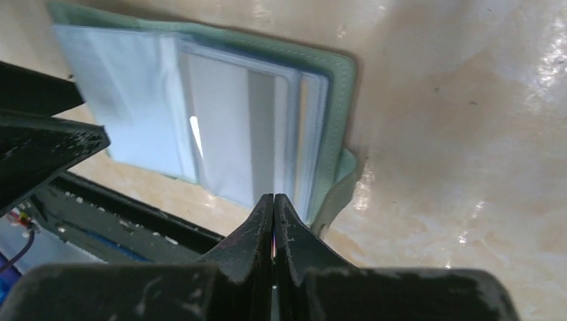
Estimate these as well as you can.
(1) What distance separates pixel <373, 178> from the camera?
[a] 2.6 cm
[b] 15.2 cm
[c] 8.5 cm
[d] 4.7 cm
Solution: b
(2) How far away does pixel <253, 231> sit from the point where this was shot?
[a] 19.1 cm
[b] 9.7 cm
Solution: b
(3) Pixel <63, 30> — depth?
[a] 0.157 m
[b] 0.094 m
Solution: a
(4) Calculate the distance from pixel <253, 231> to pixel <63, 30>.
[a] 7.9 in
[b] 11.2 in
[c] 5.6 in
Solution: c
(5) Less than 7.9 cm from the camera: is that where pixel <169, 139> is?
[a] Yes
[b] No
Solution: b
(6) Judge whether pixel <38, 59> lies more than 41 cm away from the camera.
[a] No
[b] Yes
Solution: a
